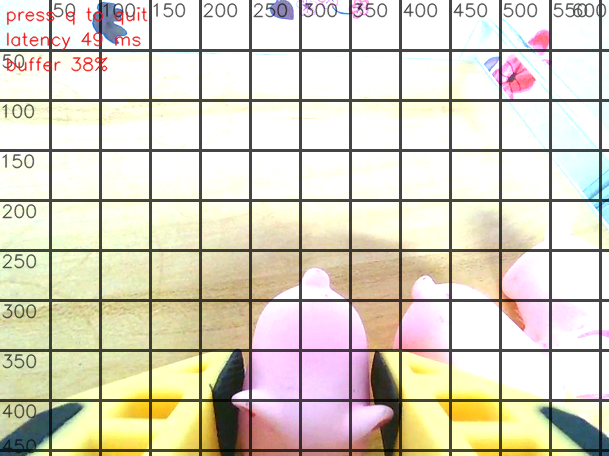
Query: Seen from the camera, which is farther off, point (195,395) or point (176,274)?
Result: point (176,274)
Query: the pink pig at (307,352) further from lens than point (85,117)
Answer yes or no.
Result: no
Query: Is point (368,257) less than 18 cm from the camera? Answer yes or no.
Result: yes
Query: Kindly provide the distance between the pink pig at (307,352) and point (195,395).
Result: 2.6 cm
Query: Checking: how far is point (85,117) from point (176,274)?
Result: 7.9 cm
